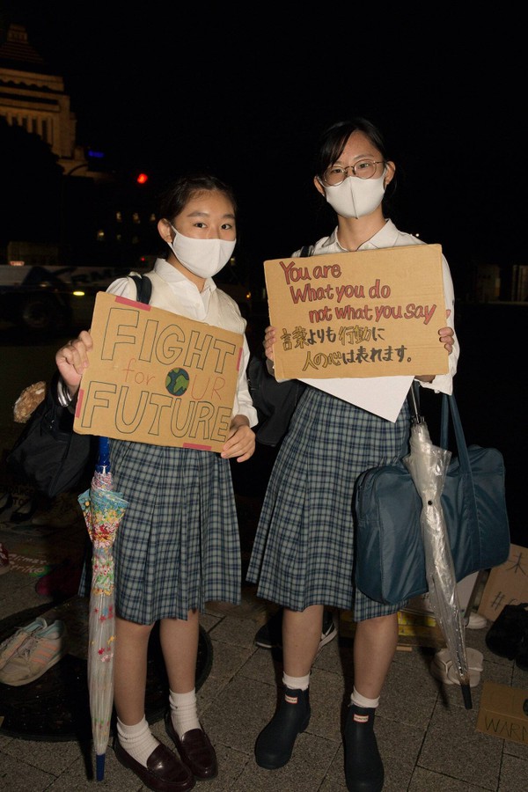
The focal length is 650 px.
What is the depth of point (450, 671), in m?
3.018
